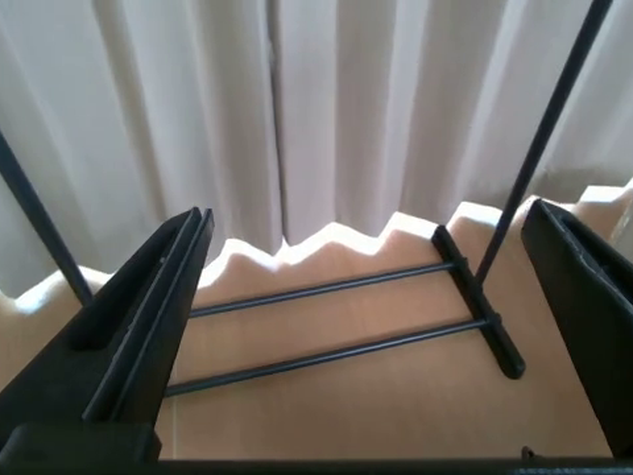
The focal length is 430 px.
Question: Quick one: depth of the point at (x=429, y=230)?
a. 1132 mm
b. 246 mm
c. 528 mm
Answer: a. 1132 mm

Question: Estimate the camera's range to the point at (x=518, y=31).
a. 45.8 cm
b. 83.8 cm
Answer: b. 83.8 cm

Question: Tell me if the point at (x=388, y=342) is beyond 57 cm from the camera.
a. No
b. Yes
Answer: b. Yes

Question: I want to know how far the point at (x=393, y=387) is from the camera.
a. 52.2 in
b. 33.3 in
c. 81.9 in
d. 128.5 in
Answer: b. 33.3 in

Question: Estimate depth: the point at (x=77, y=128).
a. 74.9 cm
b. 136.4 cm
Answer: a. 74.9 cm

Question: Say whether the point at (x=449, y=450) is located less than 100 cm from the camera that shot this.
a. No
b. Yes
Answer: b. Yes

